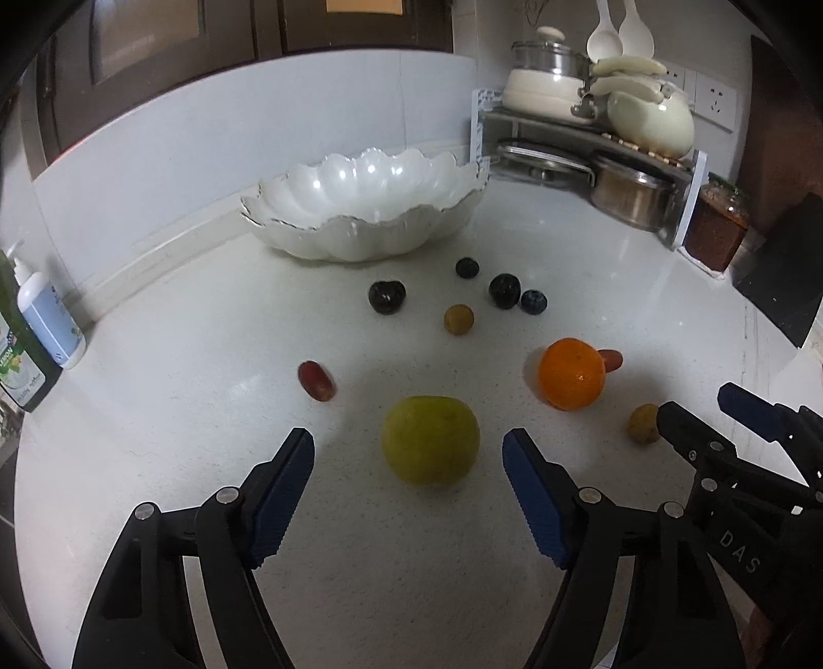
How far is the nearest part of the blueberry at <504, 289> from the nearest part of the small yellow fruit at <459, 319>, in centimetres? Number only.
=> 3
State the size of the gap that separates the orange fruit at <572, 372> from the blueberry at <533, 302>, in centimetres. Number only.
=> 6
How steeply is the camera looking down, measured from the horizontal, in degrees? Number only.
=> 45
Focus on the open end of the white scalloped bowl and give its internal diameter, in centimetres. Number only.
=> 27
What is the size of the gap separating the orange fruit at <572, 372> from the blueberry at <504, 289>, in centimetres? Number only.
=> 7
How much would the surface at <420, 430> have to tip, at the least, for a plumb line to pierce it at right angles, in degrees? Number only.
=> 18
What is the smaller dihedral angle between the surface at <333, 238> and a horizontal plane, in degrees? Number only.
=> 66
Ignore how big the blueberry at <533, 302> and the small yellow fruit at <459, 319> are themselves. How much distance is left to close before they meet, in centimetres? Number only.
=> 5
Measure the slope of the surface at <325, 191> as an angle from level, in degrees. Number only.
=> 47
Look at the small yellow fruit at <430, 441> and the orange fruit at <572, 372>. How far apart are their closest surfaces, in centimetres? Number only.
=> 6
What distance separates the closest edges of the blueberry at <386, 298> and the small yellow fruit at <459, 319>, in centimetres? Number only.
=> 4
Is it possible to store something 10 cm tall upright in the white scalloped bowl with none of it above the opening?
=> no
